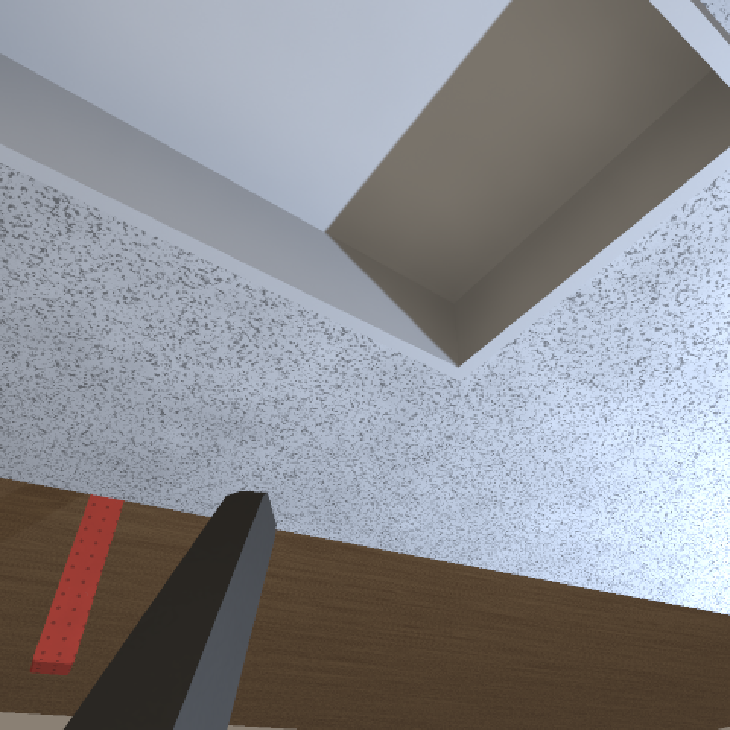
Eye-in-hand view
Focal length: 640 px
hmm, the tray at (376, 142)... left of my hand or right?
Easy: left.
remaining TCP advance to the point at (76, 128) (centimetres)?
The point at (76, 128): 13.7 centimetres.
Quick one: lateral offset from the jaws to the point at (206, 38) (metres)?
About 0.091 metres to the left.
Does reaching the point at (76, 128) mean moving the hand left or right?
Should be left.
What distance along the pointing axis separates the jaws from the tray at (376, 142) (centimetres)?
About 16.1 centimetres.
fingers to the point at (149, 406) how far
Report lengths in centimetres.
It's 29.6 centimetres.
